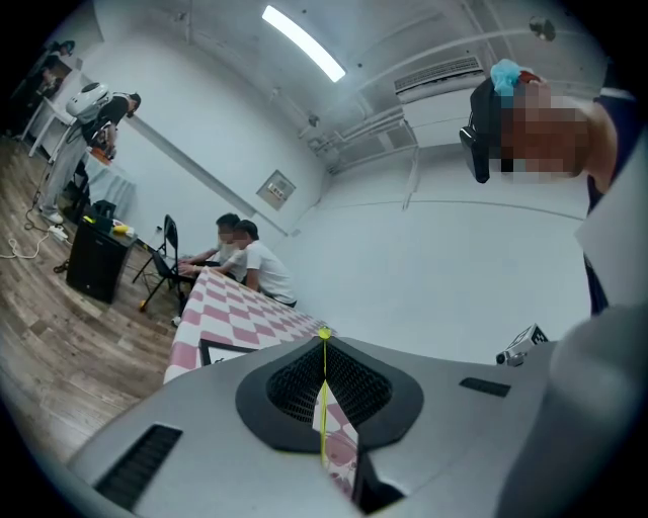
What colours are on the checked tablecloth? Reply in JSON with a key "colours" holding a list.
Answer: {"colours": ["pink", "white"]}
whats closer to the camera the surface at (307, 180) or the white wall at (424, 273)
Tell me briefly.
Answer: Should be the white wall at (424, 273).
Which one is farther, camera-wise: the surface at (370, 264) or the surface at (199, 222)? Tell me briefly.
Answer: Looks like the surface at (199, 222).
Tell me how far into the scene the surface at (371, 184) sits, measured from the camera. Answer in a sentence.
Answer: Its depth is about 186 centimeters.
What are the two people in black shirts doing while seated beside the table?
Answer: The two people seated beside the table are wearing white shirts, not black, and they seem to be leaning forward over something in front of them.
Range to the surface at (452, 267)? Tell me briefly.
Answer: Roughly 82 centimeters from the viewpoint.
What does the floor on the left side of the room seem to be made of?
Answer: It seems to be made of wood or wood-look planks.
